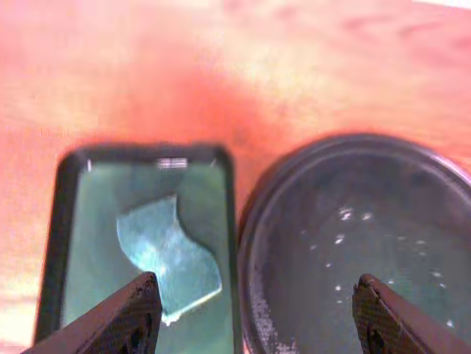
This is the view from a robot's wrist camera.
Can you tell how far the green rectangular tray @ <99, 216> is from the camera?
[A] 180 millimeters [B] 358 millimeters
[B] 358 millimeters
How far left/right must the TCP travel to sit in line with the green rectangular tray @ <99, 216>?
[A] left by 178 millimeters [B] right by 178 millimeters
[A] left by 178 millimeters
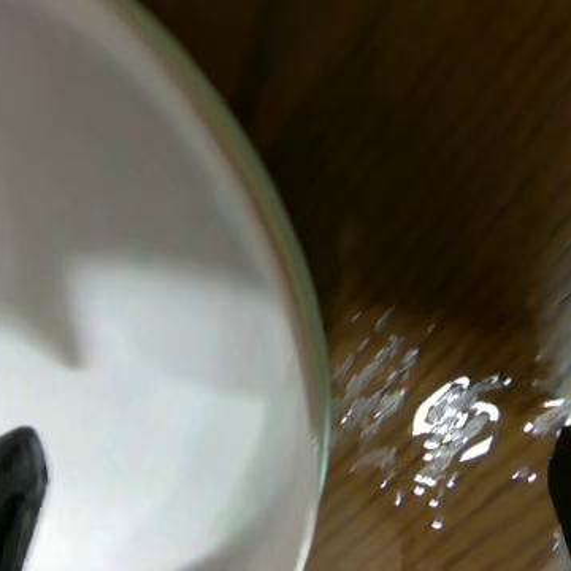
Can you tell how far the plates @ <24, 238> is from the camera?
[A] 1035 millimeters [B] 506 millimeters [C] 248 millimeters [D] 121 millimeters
[D] 121 millimeters
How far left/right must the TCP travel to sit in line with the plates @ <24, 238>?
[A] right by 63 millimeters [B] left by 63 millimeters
[B] left by 63 millimeters
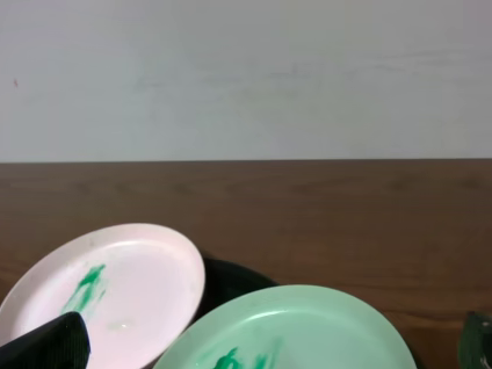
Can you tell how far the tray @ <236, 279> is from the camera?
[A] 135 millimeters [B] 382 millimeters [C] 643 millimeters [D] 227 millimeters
[B] 382 millimeters
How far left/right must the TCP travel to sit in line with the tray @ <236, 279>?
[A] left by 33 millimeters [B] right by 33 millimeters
[A] left by 33 millimeters
